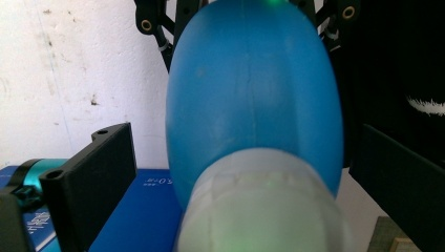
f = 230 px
<question>Does pixel column 220, row 137 fall at a range of less than 3 cm from the camera? Yes or no?</question>
<answer>No</answer>
<question>How far are pixel column 85, row 218 and pixel column 220, row 137 from each other? Reply in plain English.</question>
<answer>Approximately 4.7 cm.</answer>
<question>Quick one: pixel column 142, row 84 or pixel column 203, row 70, which is farther out from the camera? Reply in plain English.</question>
<answer>Pixel column 142, row 84 is further.</answer>
